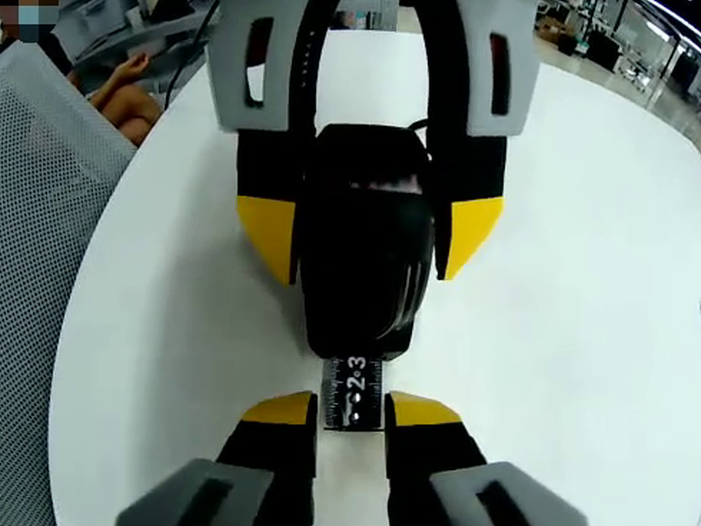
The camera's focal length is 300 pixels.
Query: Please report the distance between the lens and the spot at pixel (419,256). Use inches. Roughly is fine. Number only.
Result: 4
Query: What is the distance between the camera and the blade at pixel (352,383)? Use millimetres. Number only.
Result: 120
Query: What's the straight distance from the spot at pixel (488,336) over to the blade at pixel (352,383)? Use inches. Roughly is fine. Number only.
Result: 3
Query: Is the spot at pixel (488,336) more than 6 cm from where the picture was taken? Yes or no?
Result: yes
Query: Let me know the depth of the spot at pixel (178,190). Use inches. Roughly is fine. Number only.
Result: 8
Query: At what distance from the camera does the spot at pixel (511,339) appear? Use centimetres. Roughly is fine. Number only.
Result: 15
